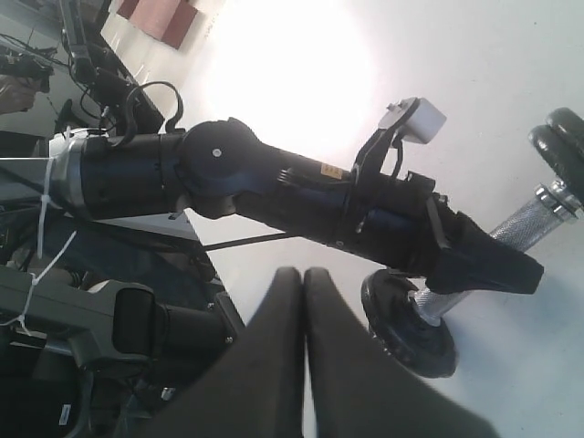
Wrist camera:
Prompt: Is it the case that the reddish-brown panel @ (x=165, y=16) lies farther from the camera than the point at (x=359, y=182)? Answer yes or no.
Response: yes

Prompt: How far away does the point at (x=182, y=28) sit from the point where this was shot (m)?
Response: 1.302 m

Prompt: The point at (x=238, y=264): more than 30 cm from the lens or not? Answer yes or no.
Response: yes

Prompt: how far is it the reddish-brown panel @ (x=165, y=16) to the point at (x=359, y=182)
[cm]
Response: 123.7 cm

